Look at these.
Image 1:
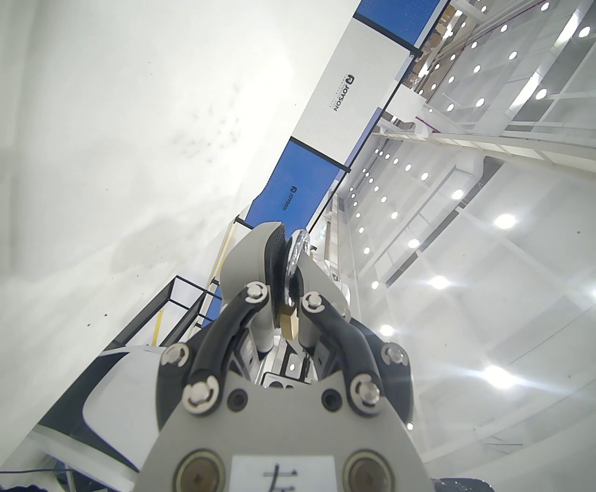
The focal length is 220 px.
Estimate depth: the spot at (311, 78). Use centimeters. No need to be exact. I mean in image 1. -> ~46cm.
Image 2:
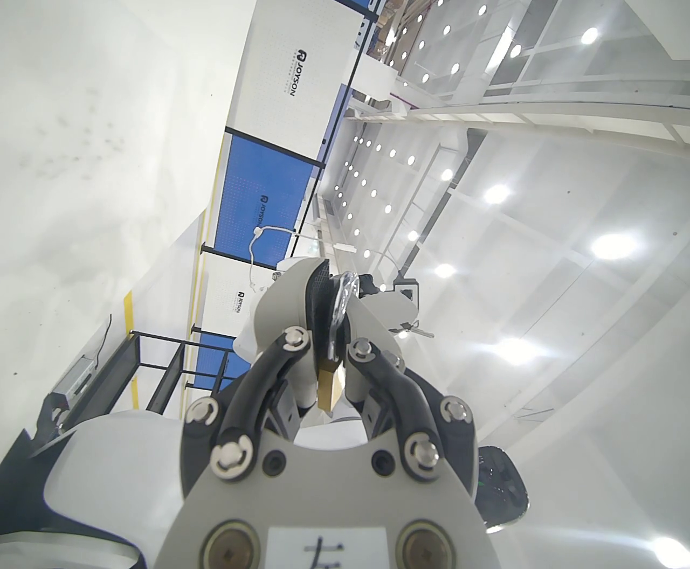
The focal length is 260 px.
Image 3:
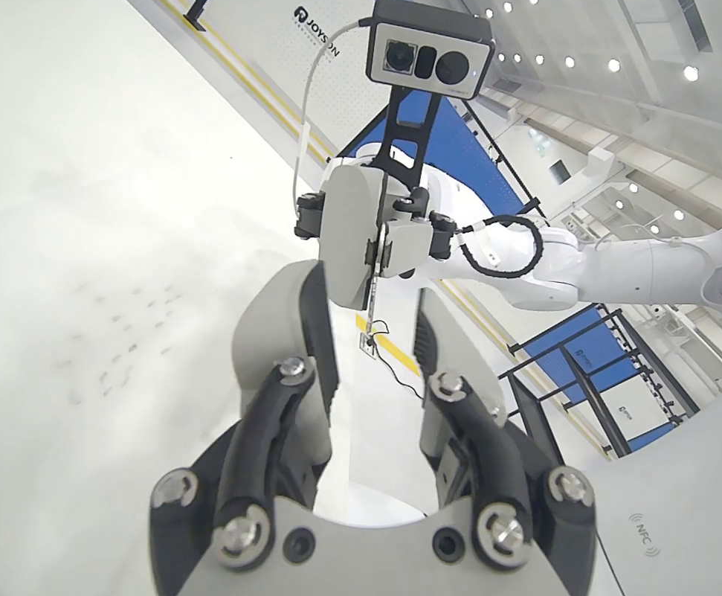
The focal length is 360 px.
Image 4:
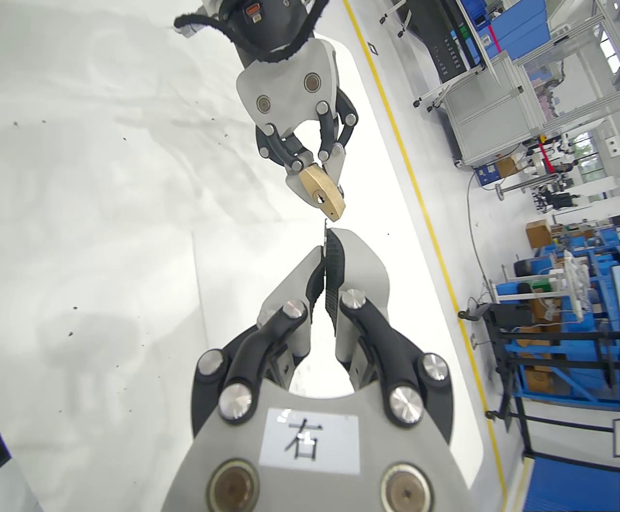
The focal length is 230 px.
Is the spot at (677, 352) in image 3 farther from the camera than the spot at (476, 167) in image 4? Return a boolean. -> True
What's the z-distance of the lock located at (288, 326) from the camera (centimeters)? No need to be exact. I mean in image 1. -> ~13cm.
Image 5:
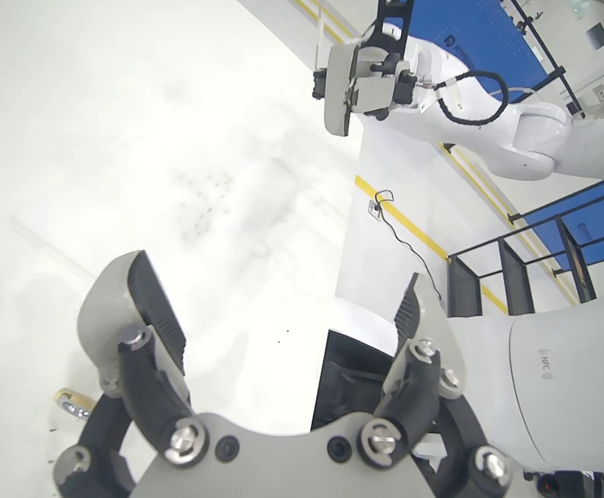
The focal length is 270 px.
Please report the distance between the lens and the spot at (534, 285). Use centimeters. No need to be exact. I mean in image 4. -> ~243cm.
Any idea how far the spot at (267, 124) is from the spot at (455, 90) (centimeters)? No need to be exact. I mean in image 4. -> ~320cm.
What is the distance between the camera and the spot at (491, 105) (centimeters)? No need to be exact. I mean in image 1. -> ~522cm.
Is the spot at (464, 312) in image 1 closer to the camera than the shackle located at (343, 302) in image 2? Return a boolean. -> False
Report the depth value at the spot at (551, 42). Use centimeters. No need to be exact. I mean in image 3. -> ~630cm.
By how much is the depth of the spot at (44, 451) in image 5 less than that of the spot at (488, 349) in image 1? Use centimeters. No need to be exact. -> 391cm.
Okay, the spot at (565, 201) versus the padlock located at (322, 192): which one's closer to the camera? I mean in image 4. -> The padlock located at (322, 192).
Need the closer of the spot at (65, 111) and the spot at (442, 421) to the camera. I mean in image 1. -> The spot at (65, 111).
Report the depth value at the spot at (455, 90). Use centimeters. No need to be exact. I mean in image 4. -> ~245cm.
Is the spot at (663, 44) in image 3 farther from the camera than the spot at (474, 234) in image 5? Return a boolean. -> True
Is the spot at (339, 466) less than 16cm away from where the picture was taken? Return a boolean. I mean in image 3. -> False
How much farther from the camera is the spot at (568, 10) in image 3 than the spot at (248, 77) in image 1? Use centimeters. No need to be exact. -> 537cm.
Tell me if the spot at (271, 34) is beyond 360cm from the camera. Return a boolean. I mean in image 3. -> False
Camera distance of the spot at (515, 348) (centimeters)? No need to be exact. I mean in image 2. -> ~477cm.
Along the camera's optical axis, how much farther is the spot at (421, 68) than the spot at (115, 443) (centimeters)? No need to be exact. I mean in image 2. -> ~633cm.
